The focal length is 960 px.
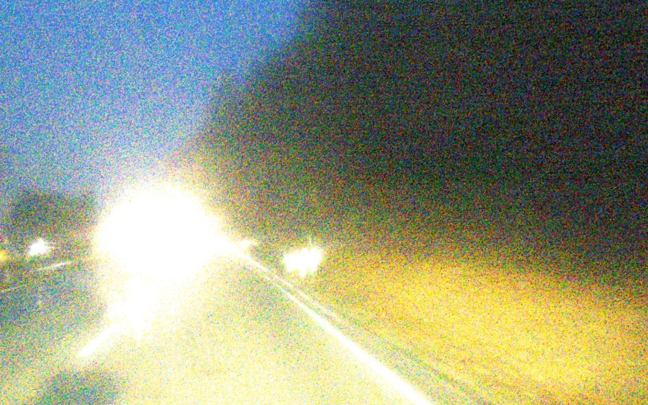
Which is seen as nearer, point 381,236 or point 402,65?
point 402,65

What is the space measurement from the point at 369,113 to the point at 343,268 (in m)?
10.6

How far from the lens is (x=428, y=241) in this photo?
2339cm

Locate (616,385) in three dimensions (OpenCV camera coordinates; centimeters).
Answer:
(253, 151, 850)

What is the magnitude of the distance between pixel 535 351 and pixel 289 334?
4.93m

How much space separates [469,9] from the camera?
22855 millimetres

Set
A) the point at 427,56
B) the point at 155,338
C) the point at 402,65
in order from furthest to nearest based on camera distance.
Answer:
the point at 402,65 → the point at 427,56 → the point at 155,338

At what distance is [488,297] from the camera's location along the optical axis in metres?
14.4

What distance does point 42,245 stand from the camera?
103 feet

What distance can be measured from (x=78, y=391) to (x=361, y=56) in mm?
23671

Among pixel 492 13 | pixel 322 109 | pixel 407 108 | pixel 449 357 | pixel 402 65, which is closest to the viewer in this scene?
pixel 449 357

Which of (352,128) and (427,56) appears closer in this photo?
(427,56)

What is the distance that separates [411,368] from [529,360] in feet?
4.37

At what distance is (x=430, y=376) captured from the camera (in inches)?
399

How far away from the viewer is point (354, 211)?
143ft

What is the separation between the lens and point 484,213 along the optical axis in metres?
21.7

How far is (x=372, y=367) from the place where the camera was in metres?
11.3

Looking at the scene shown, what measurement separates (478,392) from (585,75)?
10.7 metres

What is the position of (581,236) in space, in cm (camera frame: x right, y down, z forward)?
(372, 48, 1426)

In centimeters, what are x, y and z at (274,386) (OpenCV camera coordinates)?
(-50, 178, 965)

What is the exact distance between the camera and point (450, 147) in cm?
2621

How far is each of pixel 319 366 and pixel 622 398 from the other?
4.08 m

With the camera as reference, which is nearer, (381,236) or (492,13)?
(492,13)
